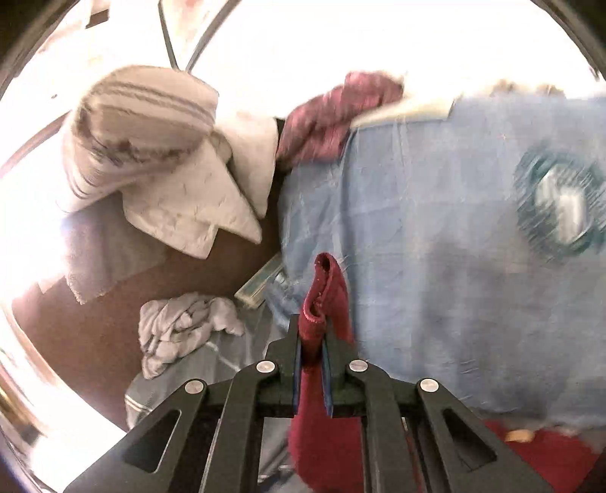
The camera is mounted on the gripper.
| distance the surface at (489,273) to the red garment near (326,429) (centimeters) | 27.6 |
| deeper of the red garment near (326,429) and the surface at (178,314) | surface at (178,314) |
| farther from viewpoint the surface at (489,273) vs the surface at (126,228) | surface at (126,228) |
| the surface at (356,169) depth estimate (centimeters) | 35.1 |
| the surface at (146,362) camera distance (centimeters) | 40.5 |
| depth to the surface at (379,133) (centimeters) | 31.0 |
